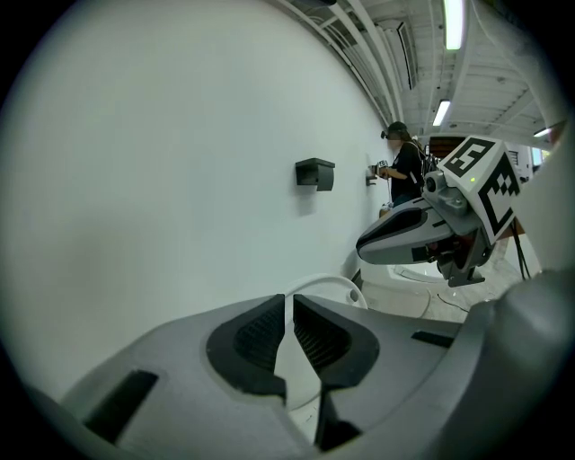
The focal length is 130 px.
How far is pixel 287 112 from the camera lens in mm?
494

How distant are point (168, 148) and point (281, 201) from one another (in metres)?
0.415

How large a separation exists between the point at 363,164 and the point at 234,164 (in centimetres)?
133.8

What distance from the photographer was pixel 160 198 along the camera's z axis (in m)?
0.264

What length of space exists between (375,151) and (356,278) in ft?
5.644

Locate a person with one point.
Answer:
(405,171)

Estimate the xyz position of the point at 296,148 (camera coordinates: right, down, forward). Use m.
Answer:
(0.054, -0.357, 0.559)

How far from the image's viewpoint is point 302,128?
566 mm

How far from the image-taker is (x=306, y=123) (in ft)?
1.917

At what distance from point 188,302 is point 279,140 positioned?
65.9 centimetres

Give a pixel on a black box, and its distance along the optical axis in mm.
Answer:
[315,172], 518 mm

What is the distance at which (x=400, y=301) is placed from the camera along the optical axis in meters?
0.764

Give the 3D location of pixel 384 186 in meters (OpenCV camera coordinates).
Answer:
(1.886, -0.779, 2.158)

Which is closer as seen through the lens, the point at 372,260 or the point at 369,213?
the point at 372,260

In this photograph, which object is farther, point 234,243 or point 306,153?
point 306,153

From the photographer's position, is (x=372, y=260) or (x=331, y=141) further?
(x=331, y=141)

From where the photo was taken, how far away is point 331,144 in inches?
29.44

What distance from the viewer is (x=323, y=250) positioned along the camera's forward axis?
2.625ft

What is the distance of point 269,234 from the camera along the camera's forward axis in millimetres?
512
